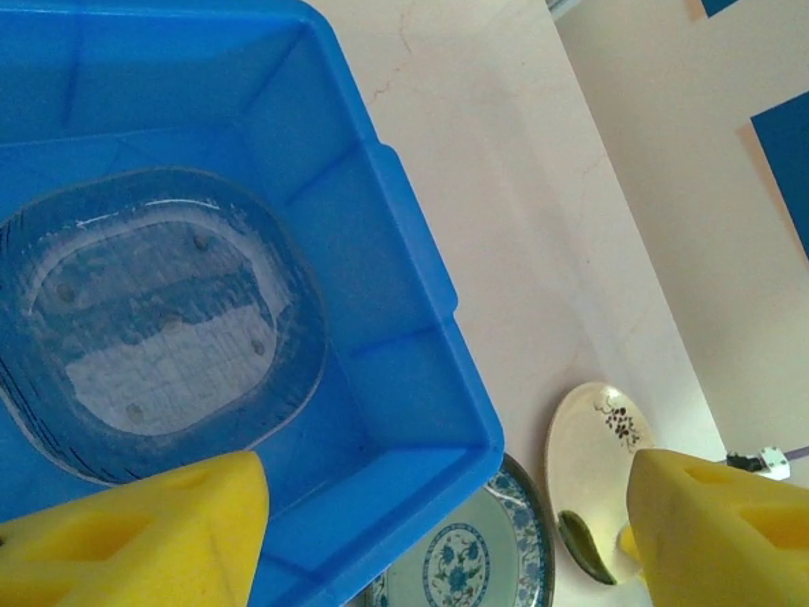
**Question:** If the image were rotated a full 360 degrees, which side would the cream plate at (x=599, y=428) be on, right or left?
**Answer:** right

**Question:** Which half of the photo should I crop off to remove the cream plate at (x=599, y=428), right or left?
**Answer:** right

